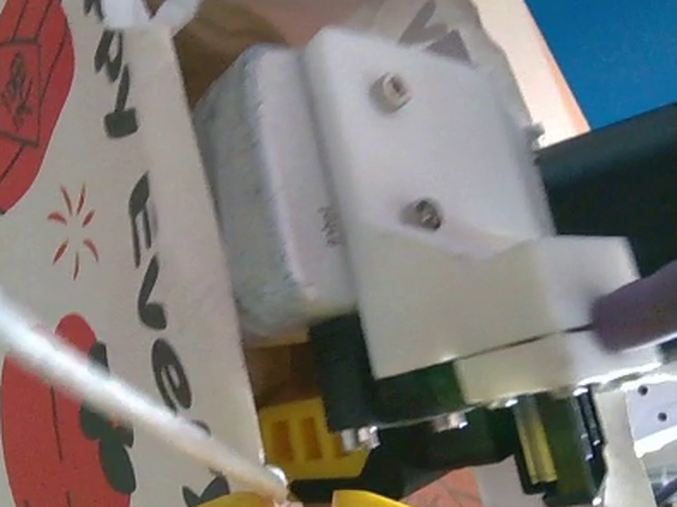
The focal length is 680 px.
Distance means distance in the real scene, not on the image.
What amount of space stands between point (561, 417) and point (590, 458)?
0.62 inches

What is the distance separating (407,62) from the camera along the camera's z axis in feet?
0.345

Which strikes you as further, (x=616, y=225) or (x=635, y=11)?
(x=635, y=11)

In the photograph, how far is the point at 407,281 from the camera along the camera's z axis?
0.085m

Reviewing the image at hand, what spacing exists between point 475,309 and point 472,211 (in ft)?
0.091

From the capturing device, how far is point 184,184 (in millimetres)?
101

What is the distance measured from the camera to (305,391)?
0.170m

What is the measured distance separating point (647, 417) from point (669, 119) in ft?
1.109

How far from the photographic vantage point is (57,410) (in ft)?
0.450

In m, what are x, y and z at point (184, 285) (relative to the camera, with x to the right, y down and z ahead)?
(-0.023, 0.005, 0.099)

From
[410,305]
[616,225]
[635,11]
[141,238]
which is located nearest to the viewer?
[410,305]

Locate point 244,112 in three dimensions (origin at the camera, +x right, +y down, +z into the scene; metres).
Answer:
(-0.013, -0.020, 0.095)

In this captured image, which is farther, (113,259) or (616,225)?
(616,225)

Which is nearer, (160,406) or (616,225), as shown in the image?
(160,406)

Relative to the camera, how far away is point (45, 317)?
0.446ft

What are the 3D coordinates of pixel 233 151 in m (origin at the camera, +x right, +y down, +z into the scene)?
(-0.015, -0.015, 0.097)

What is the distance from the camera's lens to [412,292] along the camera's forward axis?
3.33 inches

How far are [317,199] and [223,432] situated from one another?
3.6 cm

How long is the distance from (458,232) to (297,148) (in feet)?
0.085

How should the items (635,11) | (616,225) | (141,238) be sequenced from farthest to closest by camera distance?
(635,11)
(616,225)
(141,238)

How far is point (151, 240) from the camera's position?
0.103m

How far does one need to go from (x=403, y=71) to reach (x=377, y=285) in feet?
0.118

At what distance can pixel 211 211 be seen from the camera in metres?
0.100
